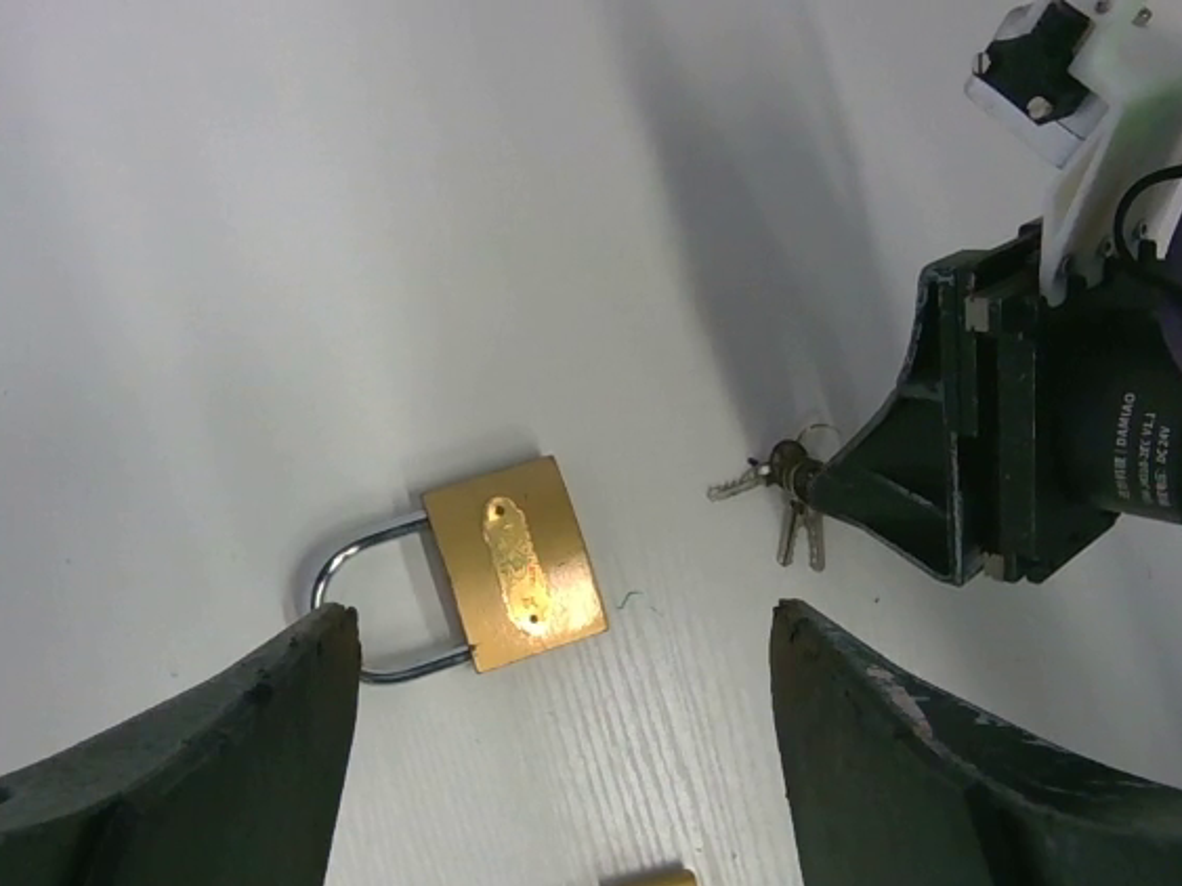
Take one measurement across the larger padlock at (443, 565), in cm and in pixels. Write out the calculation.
Physical size ~ 6.2 cm
Endpoints: (422, 501), (478, 670)
Size in pixels = sqrt((478 - 422)**2 + (670 - 501)**2) = 178 px
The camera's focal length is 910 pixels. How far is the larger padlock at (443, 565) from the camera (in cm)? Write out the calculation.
Distance = focal length * physical size / size in pixels = 910 * 6.2 / 178 = 31.7 cm
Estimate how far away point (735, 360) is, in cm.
36.1
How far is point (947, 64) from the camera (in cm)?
39.7
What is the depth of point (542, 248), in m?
0.350
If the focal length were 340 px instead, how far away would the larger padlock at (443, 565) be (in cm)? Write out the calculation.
Distance = focal length * physical size / size in pixels = 340 * 6.2 / 178 = 11.8 cm
